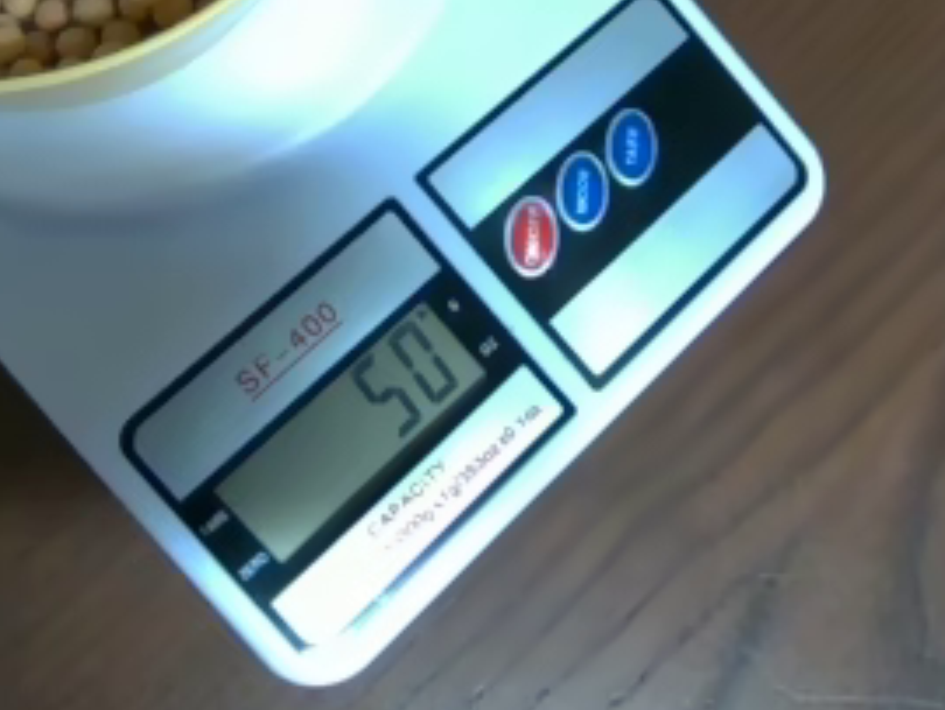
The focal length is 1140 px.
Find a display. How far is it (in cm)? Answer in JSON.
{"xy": [414, 372], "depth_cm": 21.7}
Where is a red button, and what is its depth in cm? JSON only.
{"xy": [530, 225], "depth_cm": 22.8}
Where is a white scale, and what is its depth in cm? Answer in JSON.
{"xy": [337, 267], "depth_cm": 21.7}
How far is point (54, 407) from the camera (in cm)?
20.1
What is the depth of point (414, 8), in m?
0.22
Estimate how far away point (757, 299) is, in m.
0.25
